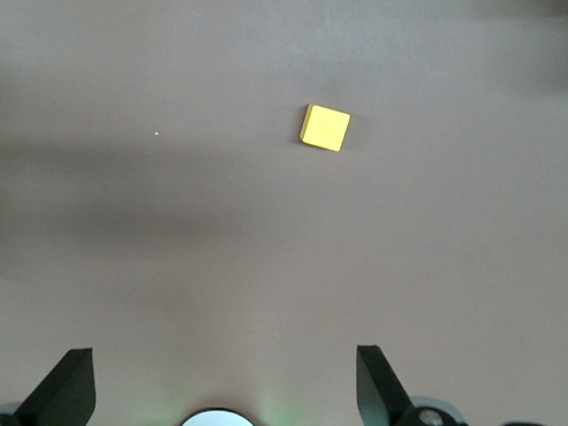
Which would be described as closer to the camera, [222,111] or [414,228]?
[222,111]

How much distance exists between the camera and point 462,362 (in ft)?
2.419

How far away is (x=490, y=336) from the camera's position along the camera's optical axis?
727mm

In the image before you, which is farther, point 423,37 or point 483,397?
point 483,397

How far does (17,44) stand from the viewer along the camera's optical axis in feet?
1.859

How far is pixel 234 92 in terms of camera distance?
60.1 cm

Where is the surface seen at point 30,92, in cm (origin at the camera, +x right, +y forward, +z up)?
(-35.1, 58.5, 16.7)

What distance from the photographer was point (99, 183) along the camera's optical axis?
0.626 m

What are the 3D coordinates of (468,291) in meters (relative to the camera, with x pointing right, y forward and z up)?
(0.280, 0.703, -0.120)

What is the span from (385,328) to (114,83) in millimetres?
543

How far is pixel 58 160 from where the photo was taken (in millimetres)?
614

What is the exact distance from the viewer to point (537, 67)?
61.2 cm

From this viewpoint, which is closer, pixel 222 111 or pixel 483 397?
pixel 222 111

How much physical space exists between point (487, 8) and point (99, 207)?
599 mm

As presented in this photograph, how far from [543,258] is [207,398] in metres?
0.567

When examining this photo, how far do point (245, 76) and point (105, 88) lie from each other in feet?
0.636

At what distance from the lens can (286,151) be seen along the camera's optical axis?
24.70 inches

